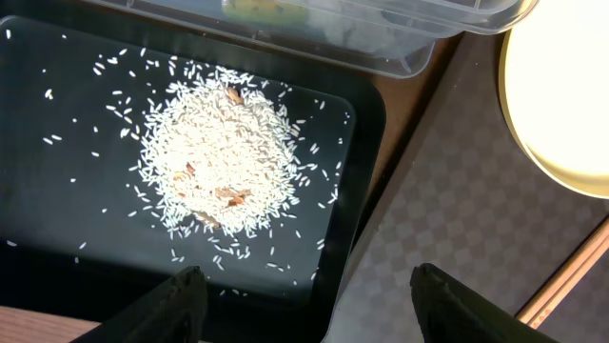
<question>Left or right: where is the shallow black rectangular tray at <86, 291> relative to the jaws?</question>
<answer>left</answer>
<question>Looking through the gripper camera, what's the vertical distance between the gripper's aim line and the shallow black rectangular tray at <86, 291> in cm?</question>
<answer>down 10.1 cm</answer>
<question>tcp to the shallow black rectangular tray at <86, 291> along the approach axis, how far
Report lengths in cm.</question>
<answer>8.8 cm</answer>
